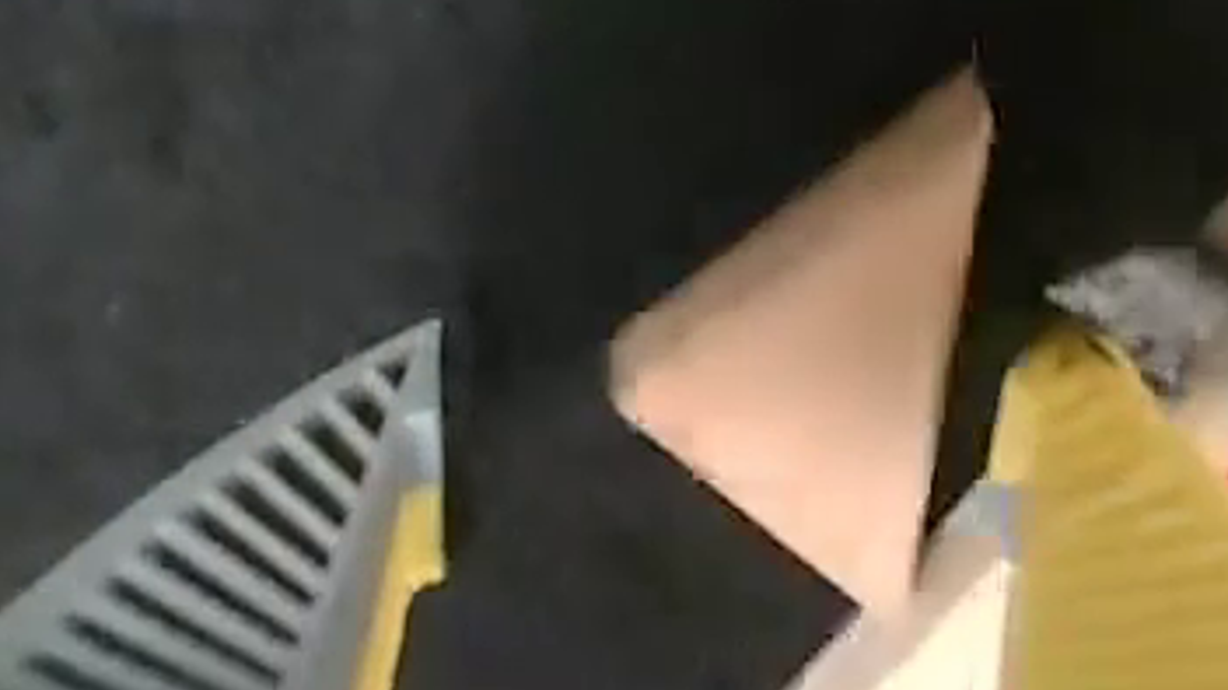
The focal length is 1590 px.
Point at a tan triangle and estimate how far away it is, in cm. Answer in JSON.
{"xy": [841, 281], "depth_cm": 10.8}
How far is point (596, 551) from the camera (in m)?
0.130
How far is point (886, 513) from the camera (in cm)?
12.0
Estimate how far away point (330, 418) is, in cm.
10.9
